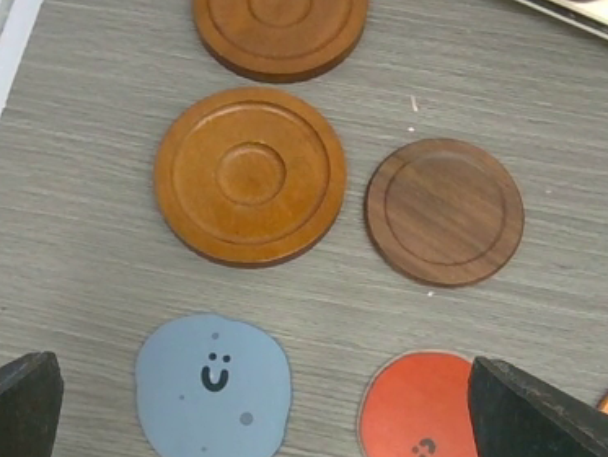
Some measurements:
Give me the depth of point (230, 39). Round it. 44cm.
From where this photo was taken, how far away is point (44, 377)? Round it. 14cm.
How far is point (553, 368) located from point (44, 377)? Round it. 31cm.
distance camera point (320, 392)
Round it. 37cm.
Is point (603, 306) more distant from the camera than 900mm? No.
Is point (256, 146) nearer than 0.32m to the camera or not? No.
